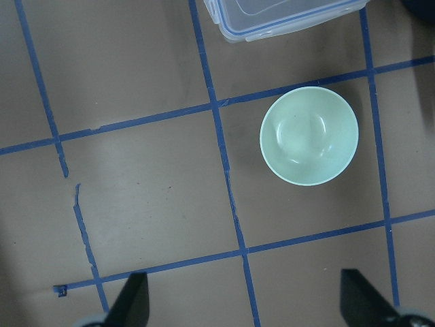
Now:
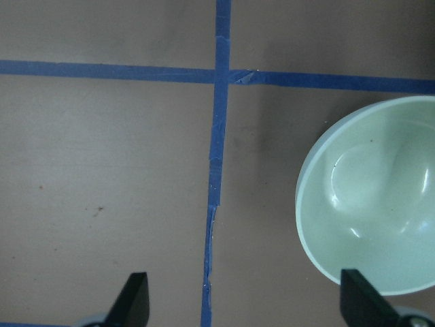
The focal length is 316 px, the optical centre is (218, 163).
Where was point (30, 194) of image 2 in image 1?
[133, 188]
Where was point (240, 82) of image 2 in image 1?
[224, 105]
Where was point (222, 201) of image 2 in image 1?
[231, 167]
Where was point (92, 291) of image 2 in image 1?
[174, 238]
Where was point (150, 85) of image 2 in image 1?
[182, 118]
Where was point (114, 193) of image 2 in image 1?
[175, 176]
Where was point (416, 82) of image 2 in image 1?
[306, 83]
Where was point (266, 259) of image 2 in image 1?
[263, 193]
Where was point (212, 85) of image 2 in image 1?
[211, 110]
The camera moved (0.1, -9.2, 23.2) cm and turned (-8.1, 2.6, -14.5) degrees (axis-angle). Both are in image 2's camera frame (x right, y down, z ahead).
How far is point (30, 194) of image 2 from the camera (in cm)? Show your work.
In image 1: (133, 188)
Lens distortion: small
Without the rotation = (133, 188) rotated by (8.1, -2.6, 14.5) degrees = (119, 119)
Disparity in x = 119 − 30 = 89 px
Pixels from centre = 119 − 218 = -99 px
Depth = (focal length × move right − pixels from centre × move ahead) / disparity = (316 × 0.1 − (-99) × 23.2) / 89 = (31.6 − (-2296.8)) / 89 = 2328.4 / 89 = 26.2 cm
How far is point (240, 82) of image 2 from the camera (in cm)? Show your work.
In image 1: (224, 105)
Lens distortion: small
Without the rotation = (224, 105) rotated by (8.1, -2.6, 14.5) degrees = (230, 60)
Disparity in y = 60 − 82 = -22 px
Pixels from centre = 60 − 163 = -103 px
Depth = (focal length × move down − pixels from centre × move ahead) / disparity = (316 × (-9.2) − (-103) × 23.2) / (-22) = (-2907.2 − (-2389.6)) / (-22) = -517.6 / (-22) = 23.5 cm
